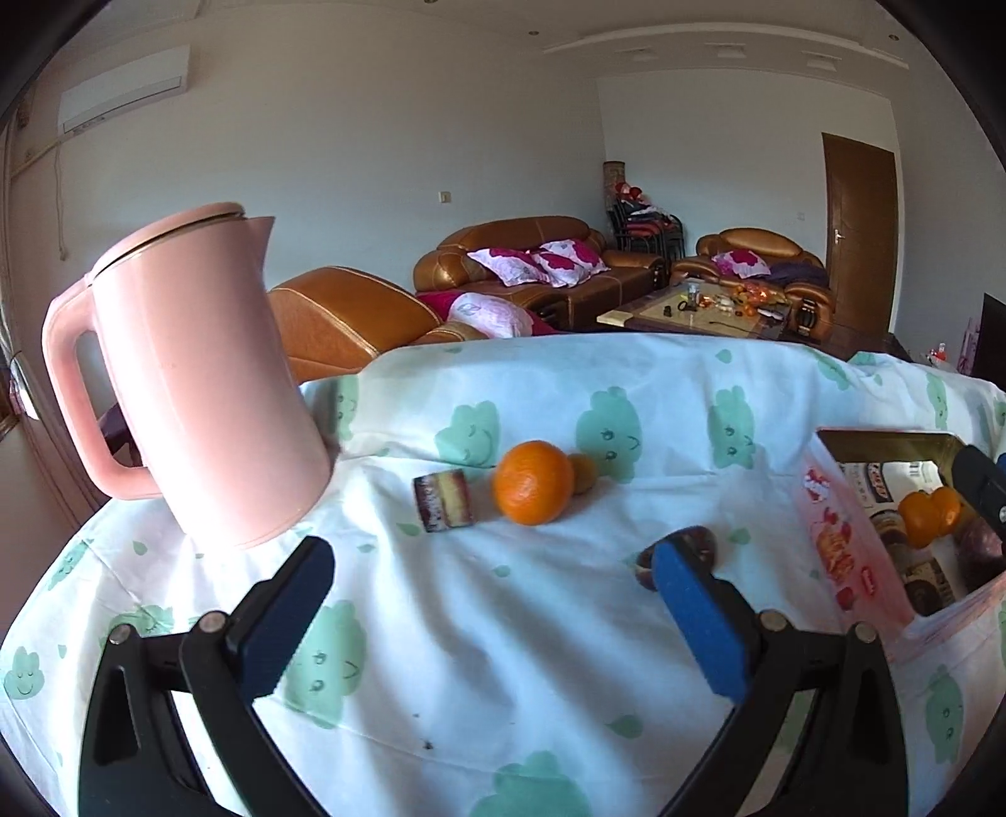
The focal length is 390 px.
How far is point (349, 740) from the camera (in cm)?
10.9
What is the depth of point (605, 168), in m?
3.66
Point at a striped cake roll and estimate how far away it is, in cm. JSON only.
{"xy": [442, 500], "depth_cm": 20.6}
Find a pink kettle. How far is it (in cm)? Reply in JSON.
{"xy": [202, 378], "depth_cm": 17.4}
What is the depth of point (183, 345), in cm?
16.0
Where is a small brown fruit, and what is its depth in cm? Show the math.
Position in the image: (585, 473)
Edge pixels: (580, 454), (587, 493)
Span in the image = sqrt((587 - 580)**2 + (493 - 454)**2) = 40 px
Physical span ~ 2.4 cm
Depth = focal length * physical span / span in the image = 390 * 2.4 / 40 = 23.4 cm
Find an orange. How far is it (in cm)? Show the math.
Position in the image: (532, 482)
Edge pixels: (513, 521), (555, 446)
Span in the image = sqrt((555 - 513)**2 + (521 - 446)**2) = 86 px
Physical span ~ 4.7 cm
Depth = focal length * physical span / span in the image = 390 * 4.7 / 86 = 21.3 cm
